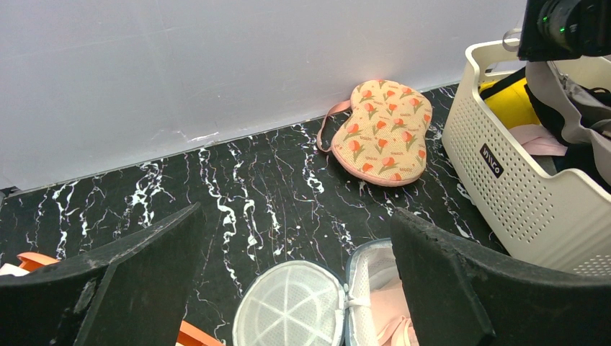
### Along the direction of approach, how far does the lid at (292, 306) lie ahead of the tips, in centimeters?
4.6 centimeters or so.

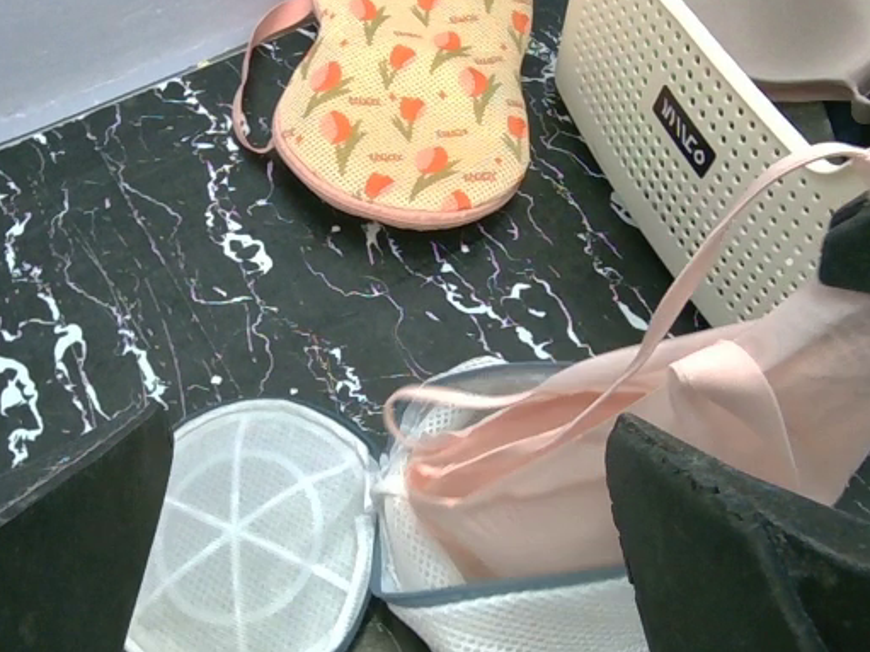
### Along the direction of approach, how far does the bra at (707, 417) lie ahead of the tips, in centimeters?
2.4 centimeters or so.

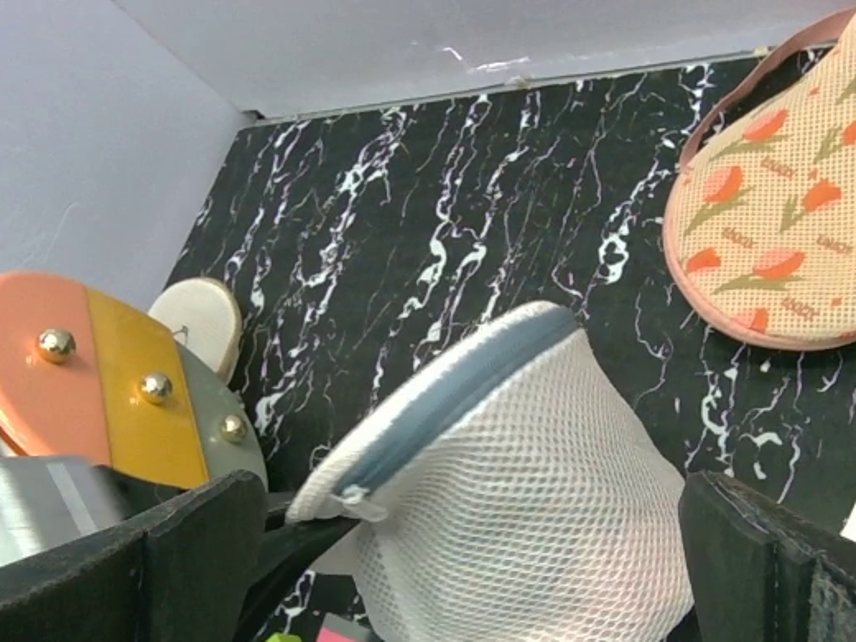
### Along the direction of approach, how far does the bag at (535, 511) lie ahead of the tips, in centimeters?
5.6 centimeters or so.

